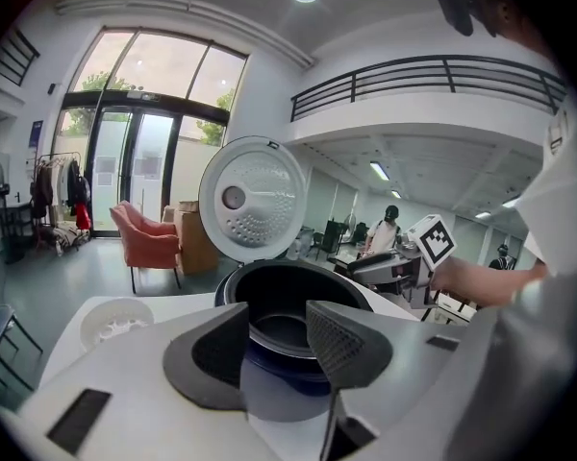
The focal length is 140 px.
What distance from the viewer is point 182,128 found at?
193.0cm

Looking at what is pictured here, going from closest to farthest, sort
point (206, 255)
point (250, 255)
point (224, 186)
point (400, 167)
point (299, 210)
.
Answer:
point (224, 186)
point (250, 255)
point (299, 210)
point (206, 255)
point (400, 167)

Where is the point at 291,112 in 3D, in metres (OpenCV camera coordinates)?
(0.126, -2.813, 2.917)

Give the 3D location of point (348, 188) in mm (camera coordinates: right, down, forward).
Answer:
(2285, -1577, 5229)

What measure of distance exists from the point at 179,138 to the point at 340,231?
4.569 metres

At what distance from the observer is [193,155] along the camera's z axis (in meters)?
2.226

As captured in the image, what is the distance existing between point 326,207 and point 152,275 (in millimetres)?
4694

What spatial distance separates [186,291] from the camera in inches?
50.54

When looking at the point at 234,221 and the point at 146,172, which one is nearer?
the point at 234,221

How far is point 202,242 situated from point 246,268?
169.0cm

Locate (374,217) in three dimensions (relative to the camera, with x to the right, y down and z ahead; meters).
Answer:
(3.147, -0.472, 4.938)

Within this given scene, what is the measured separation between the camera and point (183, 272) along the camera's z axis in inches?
59.75

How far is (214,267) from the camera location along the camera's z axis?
1903 mm

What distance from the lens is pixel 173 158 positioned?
200.3 cm

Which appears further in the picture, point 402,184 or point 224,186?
point 402,184

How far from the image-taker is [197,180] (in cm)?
240.7

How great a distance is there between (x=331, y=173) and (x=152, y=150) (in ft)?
15.157

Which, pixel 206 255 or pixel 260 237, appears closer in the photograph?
pixel 260 237

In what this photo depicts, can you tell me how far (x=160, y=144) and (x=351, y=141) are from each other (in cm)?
365.2

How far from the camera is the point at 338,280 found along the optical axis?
0.928ft

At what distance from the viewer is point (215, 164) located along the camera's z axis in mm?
211

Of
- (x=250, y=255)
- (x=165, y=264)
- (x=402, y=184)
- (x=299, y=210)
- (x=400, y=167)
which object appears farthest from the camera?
(x=402, y=184)

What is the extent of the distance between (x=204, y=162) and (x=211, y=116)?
36.92 inches
